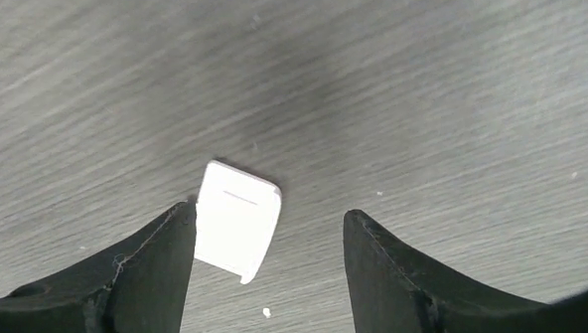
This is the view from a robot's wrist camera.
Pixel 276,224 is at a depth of 187 mm.
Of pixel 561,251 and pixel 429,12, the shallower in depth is pixel 429,12.
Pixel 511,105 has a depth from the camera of 155 mm.
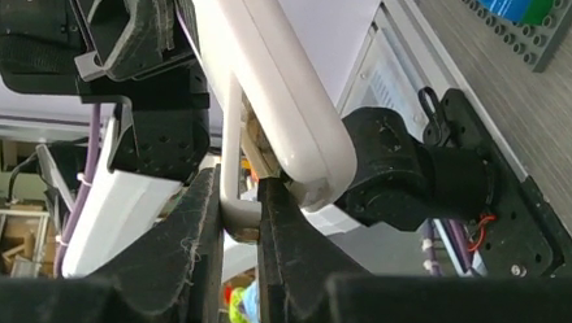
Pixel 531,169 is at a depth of 455 mm.
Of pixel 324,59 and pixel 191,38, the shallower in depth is pixel 191,38.
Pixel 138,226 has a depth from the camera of 420 mm.
